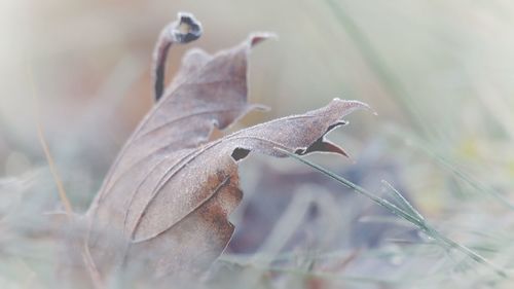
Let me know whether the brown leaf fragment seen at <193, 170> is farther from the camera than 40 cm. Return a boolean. False
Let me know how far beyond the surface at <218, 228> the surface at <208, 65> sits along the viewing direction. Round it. 4 cm more distance.
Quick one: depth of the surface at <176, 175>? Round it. Approximately 28 cm.
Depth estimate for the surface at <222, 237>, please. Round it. It's 26 cm away.
